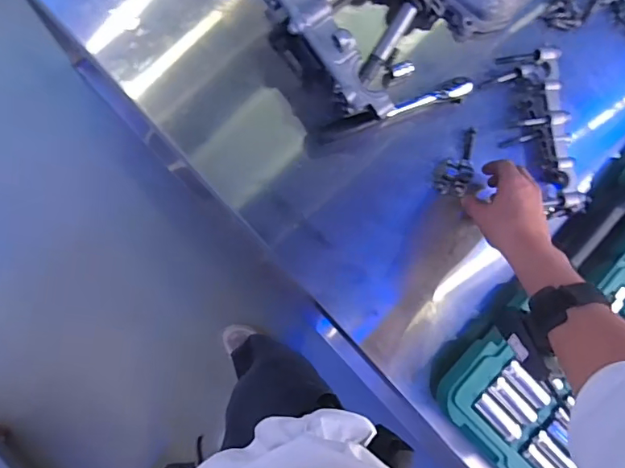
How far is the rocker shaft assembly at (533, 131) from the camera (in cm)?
59.6
